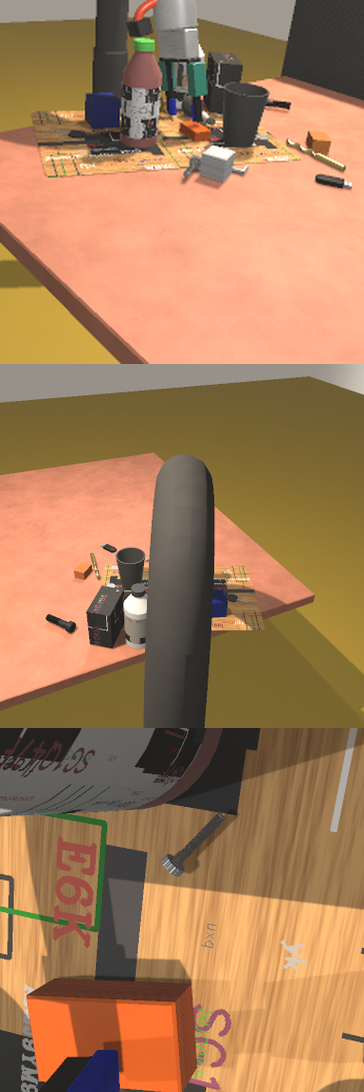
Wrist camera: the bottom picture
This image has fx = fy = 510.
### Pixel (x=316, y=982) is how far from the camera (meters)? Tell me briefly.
In camera coordinates, pixel (x=316, y=982) has a depth of 0.151 m.

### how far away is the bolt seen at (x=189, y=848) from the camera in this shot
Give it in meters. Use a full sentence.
The z-distance from the camera to the bolt seen at (x=189, y=848) is 0.150 m.

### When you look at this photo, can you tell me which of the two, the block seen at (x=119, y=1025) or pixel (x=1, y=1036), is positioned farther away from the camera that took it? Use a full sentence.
In terms of distance to the camera, between the block seen at (x=119, y=1025) and pixel (x=1, y=1036) the larger belongs to pixel (x=1, y=1036).

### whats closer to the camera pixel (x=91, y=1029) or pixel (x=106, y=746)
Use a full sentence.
Comparing how far pixel (x=91, y=1029) and pixel (x=106, y=746) are from the camera, the nearer is pixel (x=106, y=746).

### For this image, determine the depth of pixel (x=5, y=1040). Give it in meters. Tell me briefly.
Pixel (x=5, y=1040) lies at roughly 0.193 m from the camera.

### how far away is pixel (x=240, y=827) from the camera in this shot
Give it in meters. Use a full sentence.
As far as I can tell, pixel (x=240, y=827) is 0.148 m from the camera.

